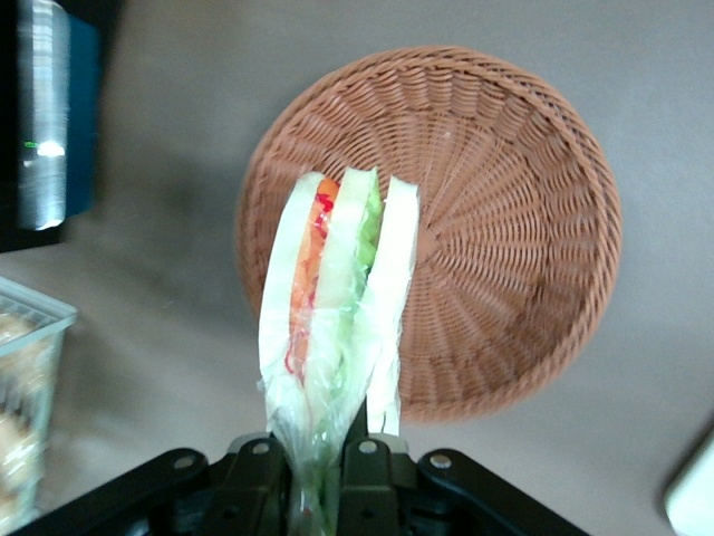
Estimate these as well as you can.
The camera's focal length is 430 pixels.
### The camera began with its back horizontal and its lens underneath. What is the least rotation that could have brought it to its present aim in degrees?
About 16 degrees.

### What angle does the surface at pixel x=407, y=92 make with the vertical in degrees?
About 36 degrees.

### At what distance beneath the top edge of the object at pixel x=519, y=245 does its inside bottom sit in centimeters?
About 5 centimetres.

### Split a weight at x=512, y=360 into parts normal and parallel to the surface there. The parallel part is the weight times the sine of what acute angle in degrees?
About 58 degrees.

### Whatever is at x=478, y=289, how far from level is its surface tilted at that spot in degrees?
About 3 degrees.

